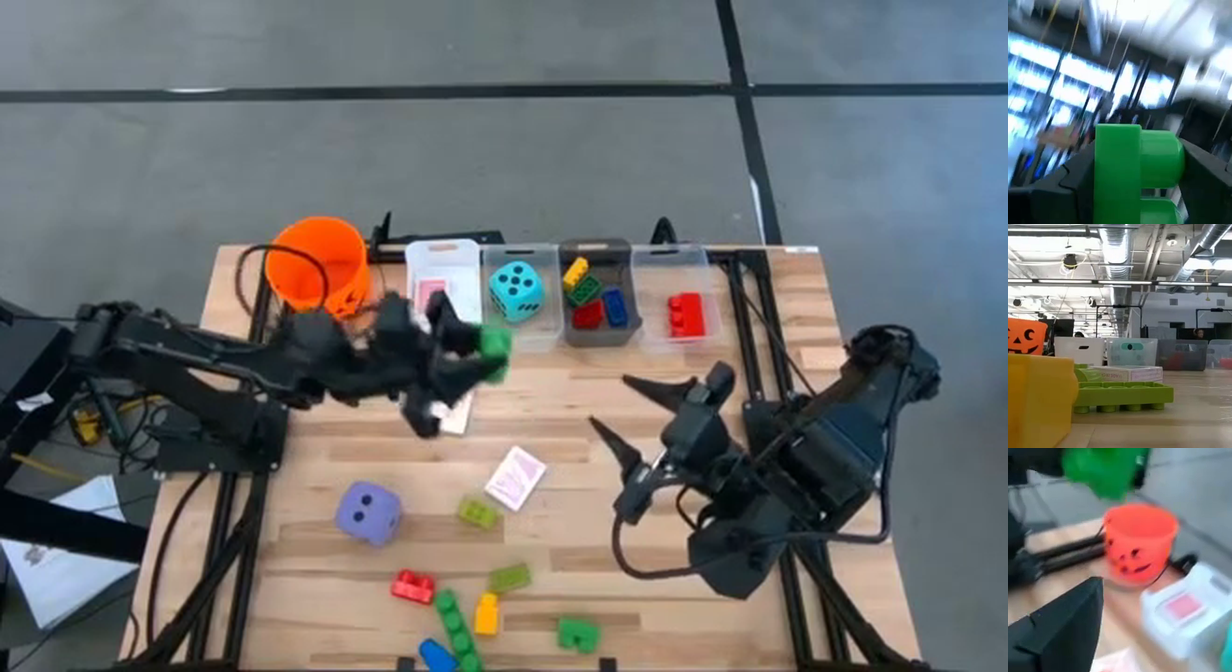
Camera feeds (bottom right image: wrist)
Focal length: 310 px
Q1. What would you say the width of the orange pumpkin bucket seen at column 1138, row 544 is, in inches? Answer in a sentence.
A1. Side to side, the width of the orange pumpkin bucket seen at column 1138, row 544 is about 6.3in.

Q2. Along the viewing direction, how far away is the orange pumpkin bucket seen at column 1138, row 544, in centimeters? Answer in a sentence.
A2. From the lens, the orange pumpkin bucket seen at column 1138, row 544 is about 69.0cm away.

